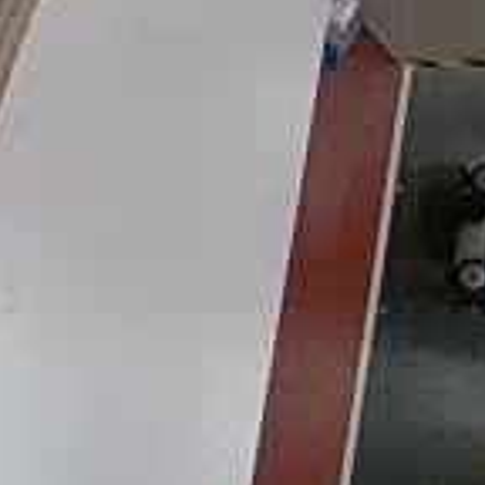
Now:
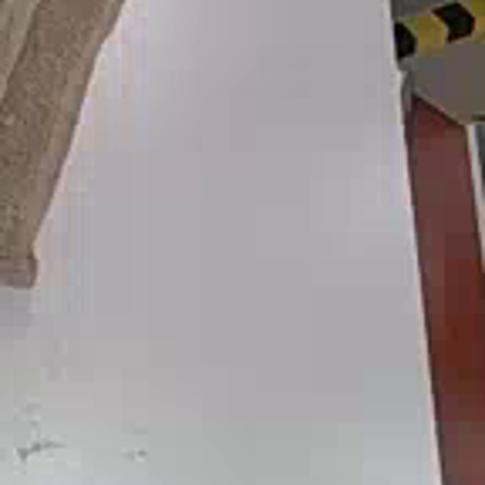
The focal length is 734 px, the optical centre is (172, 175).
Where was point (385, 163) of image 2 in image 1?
[289, 121]
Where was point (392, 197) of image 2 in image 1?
[287, 154]
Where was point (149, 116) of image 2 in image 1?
[53, 45]
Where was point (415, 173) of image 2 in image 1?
[344, 102]
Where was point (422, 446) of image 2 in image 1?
[253, 386]
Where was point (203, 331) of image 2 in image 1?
[62, 263]
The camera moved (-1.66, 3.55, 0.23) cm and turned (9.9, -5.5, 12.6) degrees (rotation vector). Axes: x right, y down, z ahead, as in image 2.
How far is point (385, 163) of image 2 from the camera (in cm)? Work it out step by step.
Match in image 1: (289, 121)
Lens distortion: small
With the camera's turn undone = (289, 121) rotated by (-9.9, 5.5, -12.6) degrees = (361, 215)
Disparity in y = 215 − 163 = 52 px
Pixels from centre = 215 − 175 = 40 px
Depth = (focal length × move down − pixels from centre × move ahead) ÷ disparity = (734 × 3.55 − 40 × 0.23) ÷ 52 = (2605.7 − 9.2) ÷ 52 = 2596.5 ÷ 52 = 49.9 cm
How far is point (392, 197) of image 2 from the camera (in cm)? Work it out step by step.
Match in image 1: (287, 154)
Lens distortion: small
With the camera's turn undone = (287, 154) rotated by (-9.9, 5.5, -12.6) degrees = (368, 248)
Disparity in y = 248 − 197 = 51 px
Pixels from centre = 248 − 175 = 73 px
Depth = (focal length × move down − pixels from centre × move ahead) ÷ disparity = (734 × 3.55 − 73 × 0.23) ÷ 51 = (2605.7 − 16.79) ÷ 51 = 2588.91 ÷ 51 = 50.8 cm
